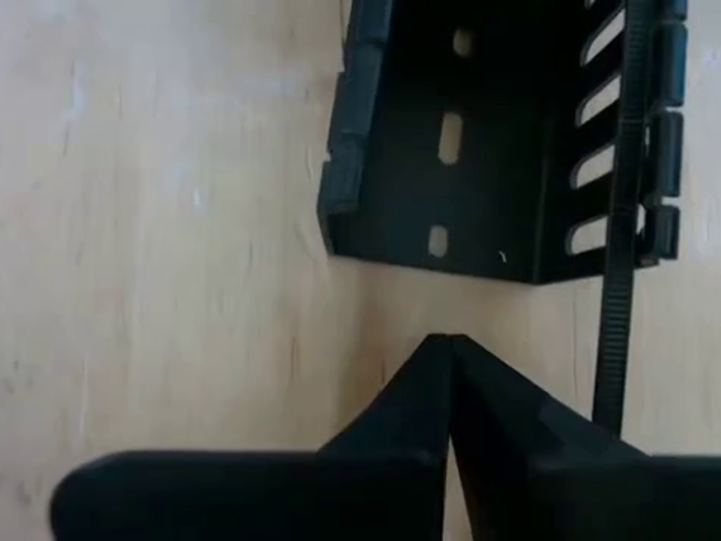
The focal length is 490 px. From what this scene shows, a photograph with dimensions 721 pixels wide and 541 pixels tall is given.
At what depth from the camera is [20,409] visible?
0.332 feet

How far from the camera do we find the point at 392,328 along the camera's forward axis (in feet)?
0.359

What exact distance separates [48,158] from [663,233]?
0.391 ft

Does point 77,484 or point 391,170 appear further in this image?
point 391,170

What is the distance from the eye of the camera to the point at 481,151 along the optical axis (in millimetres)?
113

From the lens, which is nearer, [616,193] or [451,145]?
[616,193]

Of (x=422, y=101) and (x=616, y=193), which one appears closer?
(x=616, y=193)

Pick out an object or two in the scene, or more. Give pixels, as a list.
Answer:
- thin dark zip tie (621, 257)

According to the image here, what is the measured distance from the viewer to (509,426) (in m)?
0.063

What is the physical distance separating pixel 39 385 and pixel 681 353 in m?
0.145

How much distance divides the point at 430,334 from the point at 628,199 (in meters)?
0.048

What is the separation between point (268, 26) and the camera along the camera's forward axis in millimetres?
115

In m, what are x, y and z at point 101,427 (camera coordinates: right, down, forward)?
(-0.053, 0.032, 0.102)

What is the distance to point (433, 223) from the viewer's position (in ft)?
0.363

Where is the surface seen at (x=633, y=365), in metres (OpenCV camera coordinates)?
(0.066, 0.023, 0.113)

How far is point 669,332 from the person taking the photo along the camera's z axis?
0.114 m

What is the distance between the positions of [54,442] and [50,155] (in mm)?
60

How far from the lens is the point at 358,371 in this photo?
4.23 inches
